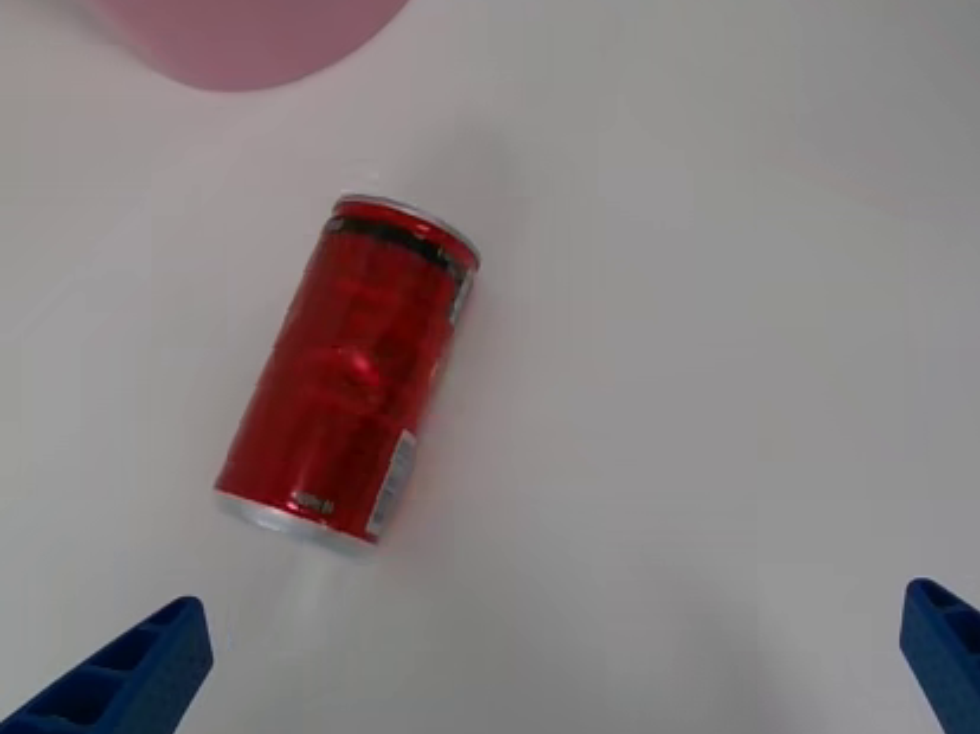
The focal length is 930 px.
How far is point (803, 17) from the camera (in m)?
0.34
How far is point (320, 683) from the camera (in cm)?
28.8
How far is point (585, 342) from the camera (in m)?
0.31
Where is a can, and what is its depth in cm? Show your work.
Location: (349, 372)
Edge pixels: (291, 526), (422, 219)
Apparent size = sqrt((422 - 291)^2 + (526 - 219)^2) = 334 px
Actual size ≈ 10.2 cm
Depth = focal length * actual size / apparent size = 930 * 10.2 / 334 = 28.4 cm
